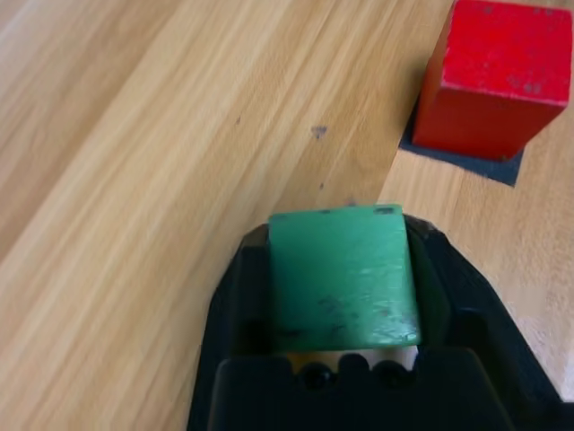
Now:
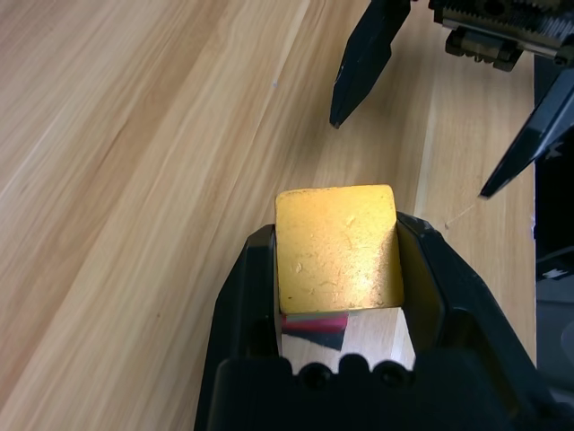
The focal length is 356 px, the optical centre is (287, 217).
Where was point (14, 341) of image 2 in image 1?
[69, 141]
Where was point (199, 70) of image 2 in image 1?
out of view
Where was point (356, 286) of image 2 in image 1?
moved
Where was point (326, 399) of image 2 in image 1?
on the gripper
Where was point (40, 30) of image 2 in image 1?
out of view
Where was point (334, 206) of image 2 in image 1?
moved
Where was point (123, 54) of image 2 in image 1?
out of view
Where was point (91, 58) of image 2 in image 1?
out of view
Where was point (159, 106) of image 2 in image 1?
out of view
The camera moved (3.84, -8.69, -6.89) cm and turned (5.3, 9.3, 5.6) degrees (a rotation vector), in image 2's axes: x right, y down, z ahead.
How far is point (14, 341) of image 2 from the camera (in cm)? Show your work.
Match in image 1: (69, 141)
Lens distortion: small
Corrected for the turn = (69, 141) rotated by (-5.3, -9.3, -5.6) degrees = (-22, 194)
Parallax in y = 194 - 341 = -147 px
Pixels from centre = 194 - 217 = -23 px
Depth = (focal length * move down - pixels from centre * move ahead) / parallax = (356 * (-8.69) - (-23) * (-6.89)) / (-147) = (-3093.64 - 158.47) / (-147) = -3252.11 / (-147) = 22.1 cm
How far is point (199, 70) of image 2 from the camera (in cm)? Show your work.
Match in image 1: out of view, so can't triangulate
Estimated depth ~ 31.0 cm
